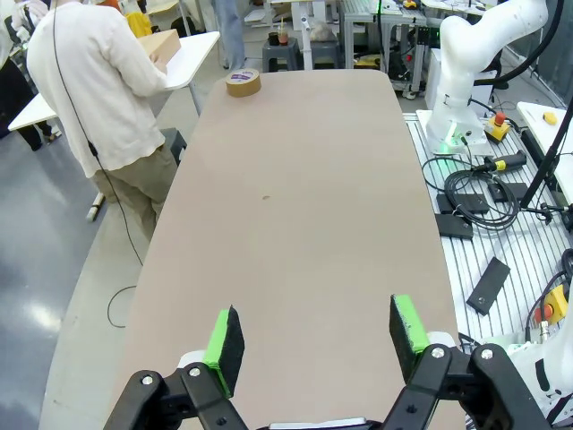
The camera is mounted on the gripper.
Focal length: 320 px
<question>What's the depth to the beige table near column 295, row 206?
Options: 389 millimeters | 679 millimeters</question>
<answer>679 millimeters</answer>
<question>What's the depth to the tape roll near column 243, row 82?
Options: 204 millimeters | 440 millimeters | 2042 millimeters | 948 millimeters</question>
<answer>948 millimeters</answer>
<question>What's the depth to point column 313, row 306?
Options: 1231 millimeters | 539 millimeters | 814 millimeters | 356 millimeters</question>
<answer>539 millimeters</answer>
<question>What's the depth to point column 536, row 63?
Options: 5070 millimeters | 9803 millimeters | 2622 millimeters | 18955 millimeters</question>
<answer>2622 millimeters</answer>
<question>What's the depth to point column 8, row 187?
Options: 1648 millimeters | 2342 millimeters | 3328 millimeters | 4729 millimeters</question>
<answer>2342 millimeters</answer>
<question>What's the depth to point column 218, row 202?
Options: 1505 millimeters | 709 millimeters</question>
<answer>709 millimeters</answer>
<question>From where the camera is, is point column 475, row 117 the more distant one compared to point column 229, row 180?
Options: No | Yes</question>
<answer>Yes</answer>
